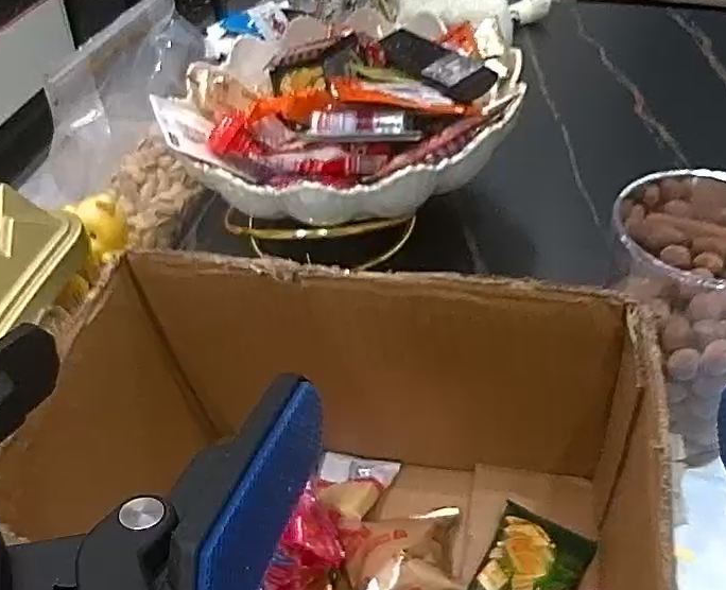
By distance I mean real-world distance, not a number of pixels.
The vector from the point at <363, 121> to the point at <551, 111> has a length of 293 millimetres.
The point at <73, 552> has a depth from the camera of 85 millimetres.
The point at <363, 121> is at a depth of 421 millimetres.
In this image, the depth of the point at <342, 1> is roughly 763 millimetres.
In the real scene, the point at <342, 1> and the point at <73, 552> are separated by 786 millimetres, point to point.
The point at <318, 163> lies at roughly 437 millimetres from the camera.
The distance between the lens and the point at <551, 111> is 630 millimetres.
